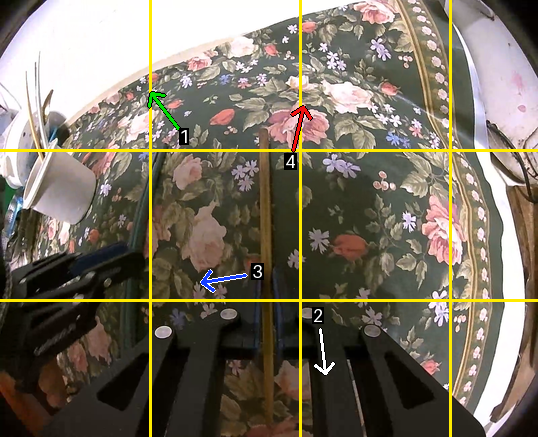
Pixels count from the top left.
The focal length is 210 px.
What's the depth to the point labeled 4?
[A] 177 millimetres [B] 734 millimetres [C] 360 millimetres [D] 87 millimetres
[A] 177 millimetres
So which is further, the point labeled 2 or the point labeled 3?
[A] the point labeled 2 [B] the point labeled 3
[B] the point labeled 3
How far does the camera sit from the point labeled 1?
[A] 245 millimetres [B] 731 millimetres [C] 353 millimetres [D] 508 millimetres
[A] 245 millimetres
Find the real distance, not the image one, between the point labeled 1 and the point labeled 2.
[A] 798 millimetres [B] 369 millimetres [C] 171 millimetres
[B] 369 millimetres
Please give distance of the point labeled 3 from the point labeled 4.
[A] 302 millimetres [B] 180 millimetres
[B] 180 millimetres
